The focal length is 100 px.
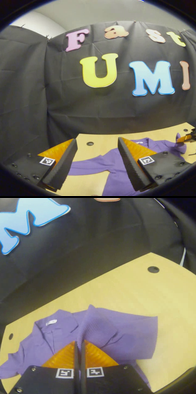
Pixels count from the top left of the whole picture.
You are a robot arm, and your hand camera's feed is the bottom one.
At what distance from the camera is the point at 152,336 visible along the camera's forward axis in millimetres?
207

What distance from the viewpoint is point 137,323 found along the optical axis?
0.247 metres

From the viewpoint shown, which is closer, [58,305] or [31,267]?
[31,267]

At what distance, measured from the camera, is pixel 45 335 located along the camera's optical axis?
1.080 ft

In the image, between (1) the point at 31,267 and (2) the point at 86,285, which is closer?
(1) the point at 31,267

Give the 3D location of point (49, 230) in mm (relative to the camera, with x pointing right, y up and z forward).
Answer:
(-180, 309, 291)

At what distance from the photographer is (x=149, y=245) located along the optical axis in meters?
0.504

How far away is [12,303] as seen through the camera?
1.473 feet

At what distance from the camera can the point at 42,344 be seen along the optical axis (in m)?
0.294

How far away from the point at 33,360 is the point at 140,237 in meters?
0.860

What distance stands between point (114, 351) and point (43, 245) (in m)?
0.486

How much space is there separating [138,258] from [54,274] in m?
0.480

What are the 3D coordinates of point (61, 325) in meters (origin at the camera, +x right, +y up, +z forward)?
(-0.131, -0.128, 0.341)

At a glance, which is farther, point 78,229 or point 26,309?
point 26,309

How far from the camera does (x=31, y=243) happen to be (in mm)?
295

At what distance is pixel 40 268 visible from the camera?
38.6 centimetres

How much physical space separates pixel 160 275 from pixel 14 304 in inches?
32.28
